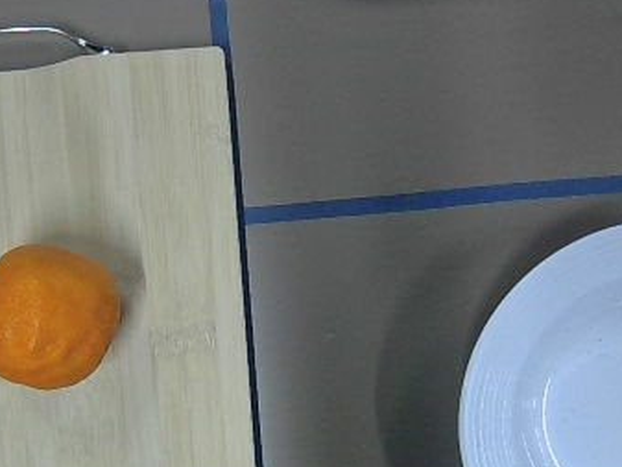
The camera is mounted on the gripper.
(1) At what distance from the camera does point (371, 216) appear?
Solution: about 19.8 in
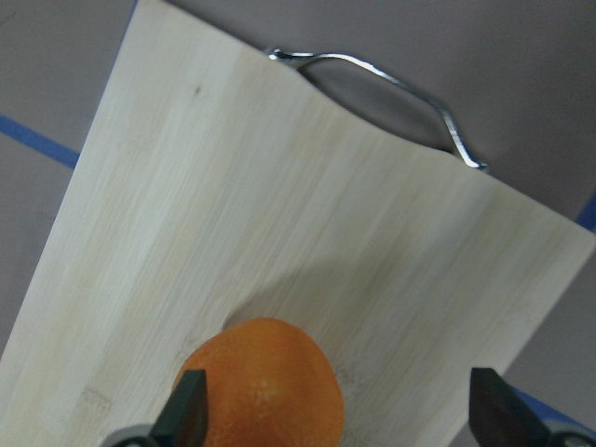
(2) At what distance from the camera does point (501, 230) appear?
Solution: about 6.8 in
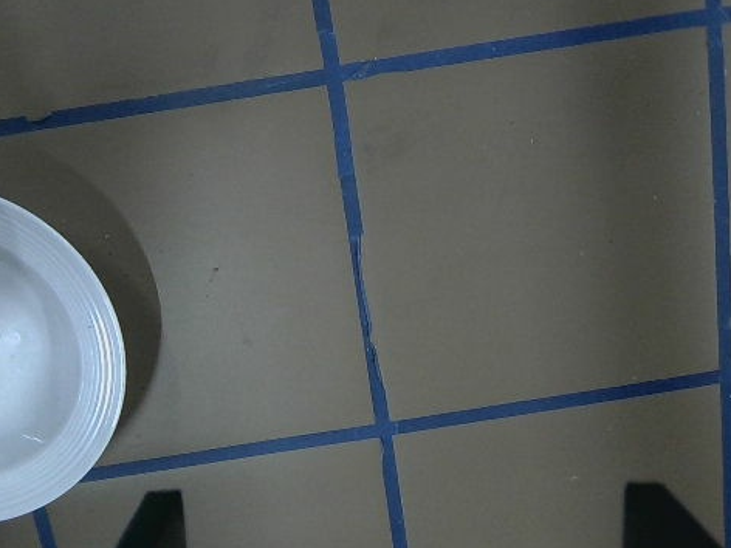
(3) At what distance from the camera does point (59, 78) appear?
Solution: about 16.9 in
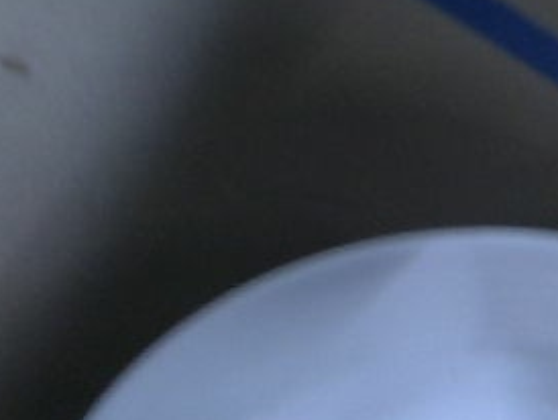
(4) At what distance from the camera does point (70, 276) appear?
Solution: about 10.2 in
